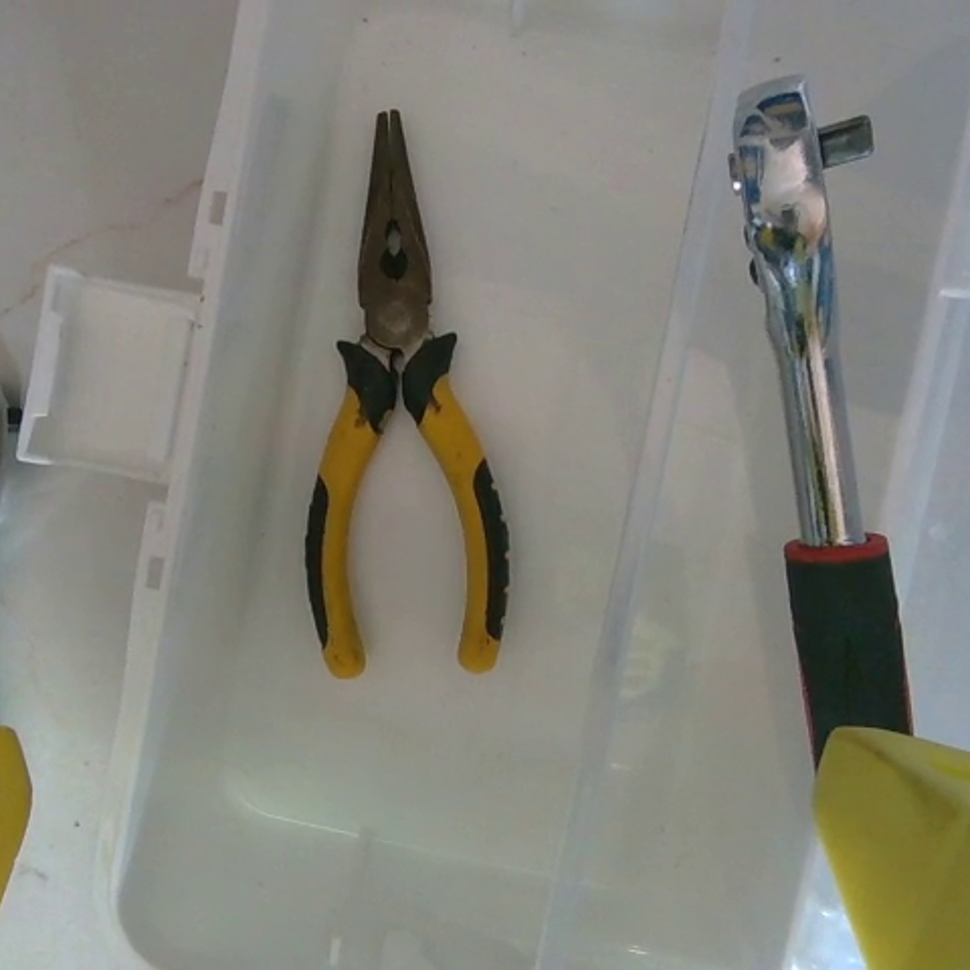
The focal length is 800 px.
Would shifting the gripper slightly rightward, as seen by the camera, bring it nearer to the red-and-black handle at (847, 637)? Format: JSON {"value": "yes"}
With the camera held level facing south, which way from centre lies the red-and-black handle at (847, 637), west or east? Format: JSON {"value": "west"}
